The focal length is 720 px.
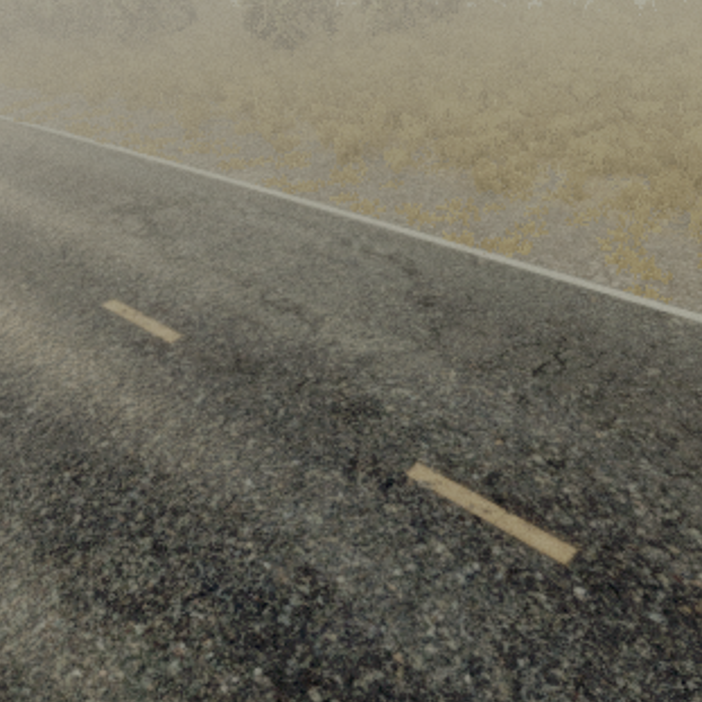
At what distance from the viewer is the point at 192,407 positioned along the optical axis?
27.3ft

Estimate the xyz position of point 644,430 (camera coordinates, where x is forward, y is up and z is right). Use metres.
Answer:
(6.38, -0.74, 2.76)

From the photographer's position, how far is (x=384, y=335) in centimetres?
862

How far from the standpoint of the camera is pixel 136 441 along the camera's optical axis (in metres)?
8.09

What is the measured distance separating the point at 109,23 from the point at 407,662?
2929 centimetres

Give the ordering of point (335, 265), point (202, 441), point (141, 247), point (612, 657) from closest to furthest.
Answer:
1. point (612, 657)
2. point (202, 441)
3. point (335, 265)
4. point (141, 247)

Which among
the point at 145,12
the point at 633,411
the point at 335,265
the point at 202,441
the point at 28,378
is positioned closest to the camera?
the point at 633,411

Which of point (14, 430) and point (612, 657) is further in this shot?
point (14, 430)

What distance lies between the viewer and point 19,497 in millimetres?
7869

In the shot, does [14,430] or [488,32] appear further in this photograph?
[488,32]

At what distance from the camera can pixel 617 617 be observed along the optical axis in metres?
4.99

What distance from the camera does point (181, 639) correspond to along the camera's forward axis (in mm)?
5962

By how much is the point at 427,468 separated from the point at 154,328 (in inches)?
185

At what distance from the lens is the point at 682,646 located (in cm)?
468

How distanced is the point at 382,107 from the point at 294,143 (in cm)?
197

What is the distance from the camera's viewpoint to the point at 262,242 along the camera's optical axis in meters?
11.4

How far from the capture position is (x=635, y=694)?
4539 millimetres

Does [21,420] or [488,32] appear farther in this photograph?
[488,32]

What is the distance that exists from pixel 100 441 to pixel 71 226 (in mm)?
6312

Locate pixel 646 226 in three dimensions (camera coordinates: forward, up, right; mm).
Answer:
(9642, 1771, 4210)

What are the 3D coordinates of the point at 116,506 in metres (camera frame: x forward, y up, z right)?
(7.38, -1.46, -2.12)

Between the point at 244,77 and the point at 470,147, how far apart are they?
989 cm

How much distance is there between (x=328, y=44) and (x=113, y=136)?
7.26m
